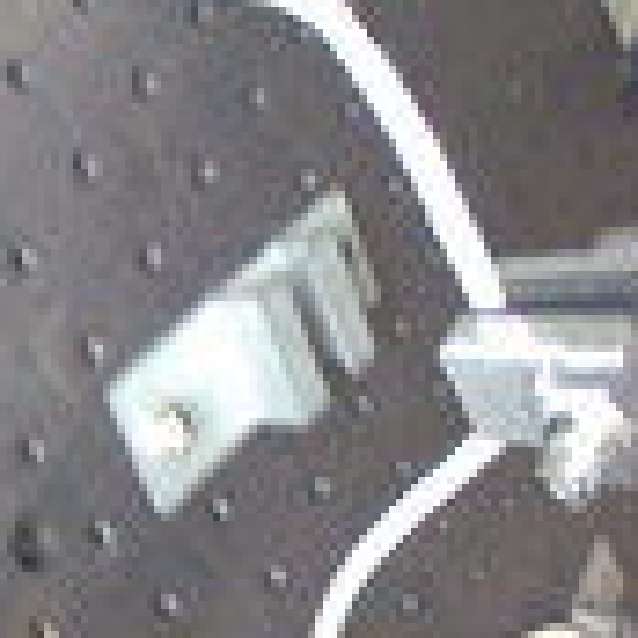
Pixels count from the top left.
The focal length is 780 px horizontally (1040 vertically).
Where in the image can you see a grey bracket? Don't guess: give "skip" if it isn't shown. (238, 370)
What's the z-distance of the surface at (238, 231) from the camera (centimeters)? 22.6 centimeters
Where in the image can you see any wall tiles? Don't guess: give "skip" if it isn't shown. skip
